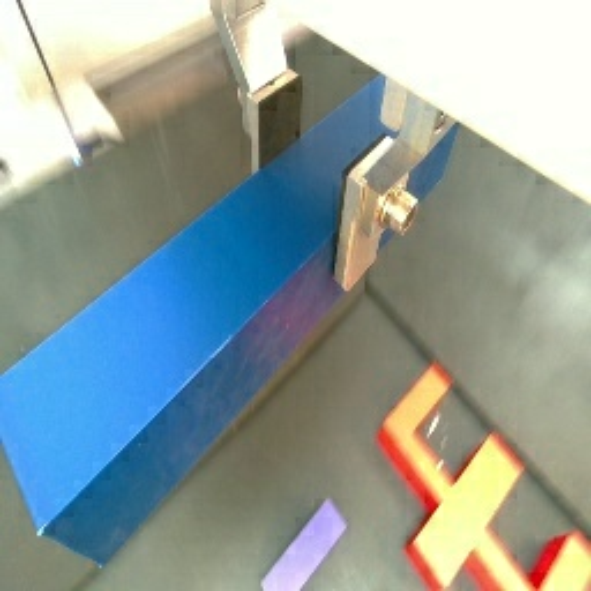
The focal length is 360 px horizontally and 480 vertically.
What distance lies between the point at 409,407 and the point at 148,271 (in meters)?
0.258

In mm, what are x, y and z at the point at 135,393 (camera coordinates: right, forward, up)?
(-45, 106, -21)

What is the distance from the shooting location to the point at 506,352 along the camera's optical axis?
12.95 inches

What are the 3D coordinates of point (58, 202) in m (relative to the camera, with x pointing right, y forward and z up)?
(-0.158, 0.246, 0.050)

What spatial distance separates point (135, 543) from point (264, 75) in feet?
0.944

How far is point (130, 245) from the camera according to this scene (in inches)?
10.80

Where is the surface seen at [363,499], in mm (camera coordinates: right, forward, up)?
(65, 310, -130)

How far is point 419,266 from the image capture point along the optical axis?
37.6 cm

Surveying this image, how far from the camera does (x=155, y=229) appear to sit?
28.4cm

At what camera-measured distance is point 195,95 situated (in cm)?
30.0

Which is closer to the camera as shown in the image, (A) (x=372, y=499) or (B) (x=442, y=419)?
(A) (x=372, y=499)

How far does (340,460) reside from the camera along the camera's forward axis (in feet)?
1.065

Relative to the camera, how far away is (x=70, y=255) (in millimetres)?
254

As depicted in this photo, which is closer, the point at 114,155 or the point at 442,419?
the point at 114,155

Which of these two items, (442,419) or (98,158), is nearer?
(98,158)

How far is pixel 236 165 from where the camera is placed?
12.56 inches

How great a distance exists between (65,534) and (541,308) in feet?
1.185

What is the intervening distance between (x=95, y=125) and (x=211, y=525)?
435 millimetres

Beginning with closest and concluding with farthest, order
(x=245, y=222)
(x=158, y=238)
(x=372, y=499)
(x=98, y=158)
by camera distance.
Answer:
(x=245, y=222) → (x=98, y=158) → (x=158, y=238) → (x=372, y=499)

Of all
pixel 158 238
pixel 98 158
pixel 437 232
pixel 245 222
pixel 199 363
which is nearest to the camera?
pixel 199 363

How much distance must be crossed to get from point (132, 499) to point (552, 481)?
1.132 ft

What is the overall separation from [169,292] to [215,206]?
0.034 m

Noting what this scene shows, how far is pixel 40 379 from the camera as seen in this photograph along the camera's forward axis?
0.107 metres
